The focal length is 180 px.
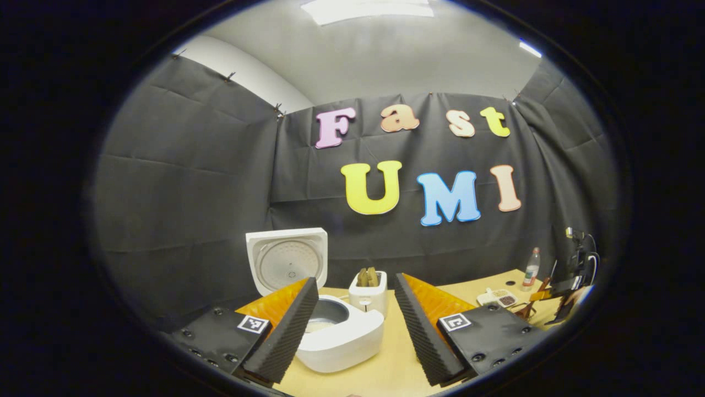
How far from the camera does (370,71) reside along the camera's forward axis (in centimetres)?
207.9

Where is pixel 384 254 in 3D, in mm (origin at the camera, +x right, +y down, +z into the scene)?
(169, 340, 931)

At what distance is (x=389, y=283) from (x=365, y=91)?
3.252 m

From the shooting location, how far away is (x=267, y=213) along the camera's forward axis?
1173 millimetres

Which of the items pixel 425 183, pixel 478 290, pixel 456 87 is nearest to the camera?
pixel 478 290

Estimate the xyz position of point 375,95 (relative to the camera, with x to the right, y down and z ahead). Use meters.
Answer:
(0.170, -0.922, 1.130)

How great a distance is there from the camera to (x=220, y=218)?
77.1cm

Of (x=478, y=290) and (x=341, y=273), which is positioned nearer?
(x=478, y=290)

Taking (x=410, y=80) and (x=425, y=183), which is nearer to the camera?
(x=425, y=183)

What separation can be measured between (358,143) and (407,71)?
2121mm

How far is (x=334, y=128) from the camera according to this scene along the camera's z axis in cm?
116.7

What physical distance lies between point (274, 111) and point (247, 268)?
1.450 m

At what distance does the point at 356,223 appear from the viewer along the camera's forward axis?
1001 mm

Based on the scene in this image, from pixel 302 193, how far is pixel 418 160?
76.8 cm

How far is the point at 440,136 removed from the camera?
37.04 inches

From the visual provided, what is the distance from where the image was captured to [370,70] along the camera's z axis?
2.053 metres

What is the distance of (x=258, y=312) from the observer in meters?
0.076

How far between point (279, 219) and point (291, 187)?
0.267m

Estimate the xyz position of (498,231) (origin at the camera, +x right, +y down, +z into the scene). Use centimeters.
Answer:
(81.5, 19.5, 72.9)

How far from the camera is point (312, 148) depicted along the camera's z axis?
1185mm

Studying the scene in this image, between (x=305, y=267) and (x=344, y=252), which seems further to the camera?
(x=344, y=252)

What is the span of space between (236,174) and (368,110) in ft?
3.366

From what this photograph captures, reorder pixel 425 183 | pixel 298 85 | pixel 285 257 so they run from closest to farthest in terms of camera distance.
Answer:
pixel 285 257 < pixel 425 183 < pixel 298 85
